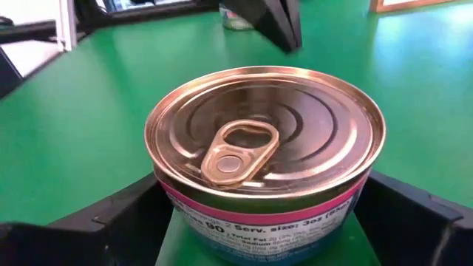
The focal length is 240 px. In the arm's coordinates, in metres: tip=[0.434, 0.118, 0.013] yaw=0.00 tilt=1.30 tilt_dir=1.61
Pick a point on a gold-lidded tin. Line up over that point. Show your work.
Gold-lidded tin: pixel (264, 159)
Going straight down, the gripper lands at: (263, 174)
Offset right in the image: about 0.001 m
Offset up in the image: about -0.022 m (measured in the arm's xy plane; from this camera angle, the point appears above the landing spot)
Image right, in the arm's axes = (cos(yaw), sin(yaw)) = (cos(0.00), sin(0.00)) = (1.000, 0.000)
Image up, in the arm's axes = (-sin(yaw), cos(yaw)) = (0.000, 1.000)
Move = offset right * image right + offset up * image up = 0.001 * (1.000, 0.000) + (-0.022) * (0.000, 1.000) = (0.001, -0.022) m
New position = tip + move = (0.434, 0.118) + (0.001, -0.022) = (0.435, 0.096) m
Length of the move = sqrt(0.001^2 + (-0.022)^2) = 0.022 m
Lined up to begin with (within 0.02 m)? 0.022 >= 0.02, so no
